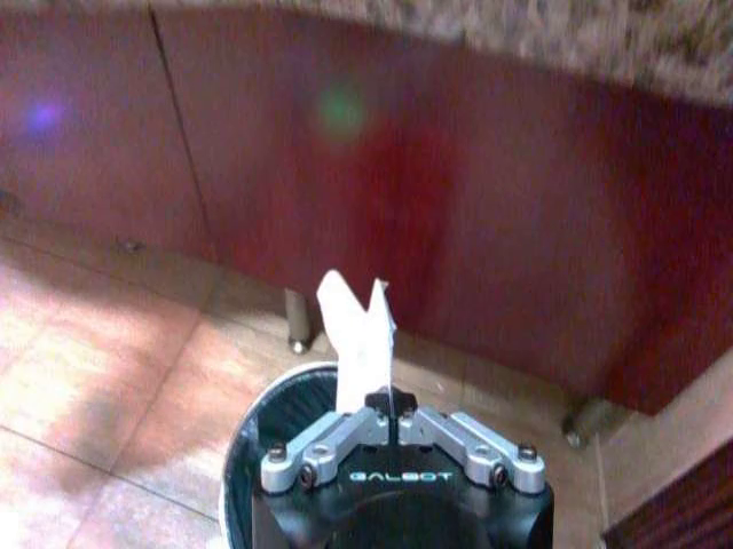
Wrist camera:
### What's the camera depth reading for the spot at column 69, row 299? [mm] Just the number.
875

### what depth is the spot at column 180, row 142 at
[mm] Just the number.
537

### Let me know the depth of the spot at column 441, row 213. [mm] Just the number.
483

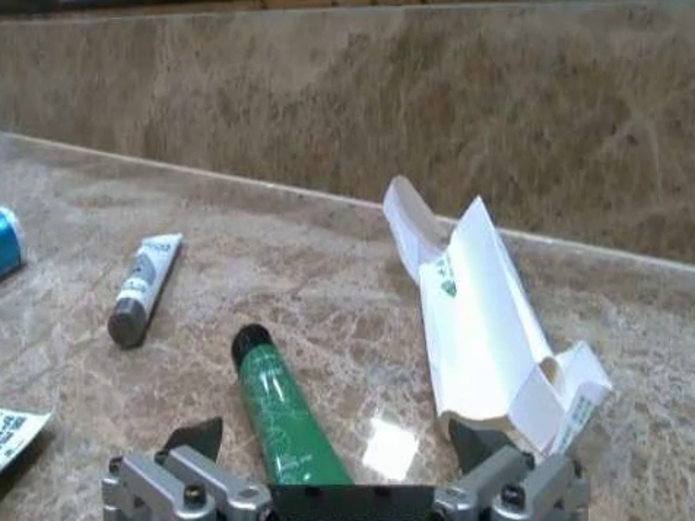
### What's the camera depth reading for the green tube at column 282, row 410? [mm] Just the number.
220

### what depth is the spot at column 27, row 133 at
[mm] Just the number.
669

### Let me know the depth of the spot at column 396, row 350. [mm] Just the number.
282

